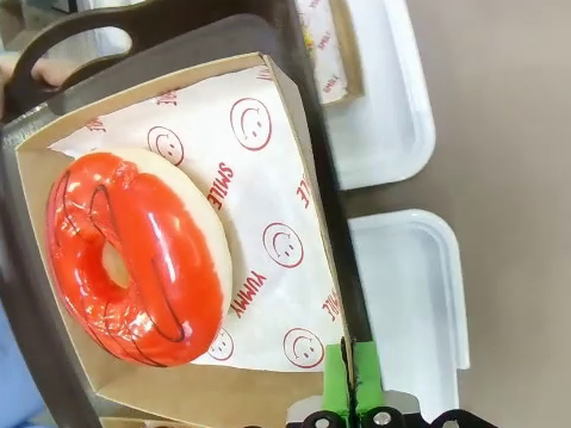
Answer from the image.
distance from camera to the point at (231,413) in millimetres? A rough figure will do.
=> 171 mm
Which of the point at (532,229) and the point at (233,33) is at the greater distance from the camera?
=> the point at (532,229)
Find the distance between the point at (450,407) and the camera. Answer in millimetres. A rough figure will do.
=> 441 mm
How far is the point at (208,140) from me, looking through this camera in millimetres? A rough figure will do.
=> 149 mm
